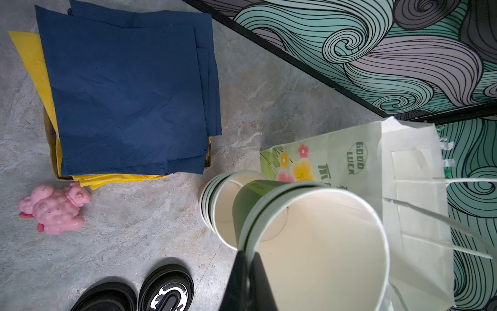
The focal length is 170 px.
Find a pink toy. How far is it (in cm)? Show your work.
Position in the image: (50, 205)
Edges: (53, 189), (55, 234)
Apparent size = sqrt((55 - 53)**2 + (234 - 189)**2) = 45 px
True size ~ 6.2 cm
Depth = focal length * true size / apparent size = 170 * 6.2 / 45 = 23.4 cm
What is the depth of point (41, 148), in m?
0.264
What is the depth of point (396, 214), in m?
0.256
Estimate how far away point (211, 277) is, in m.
0.352
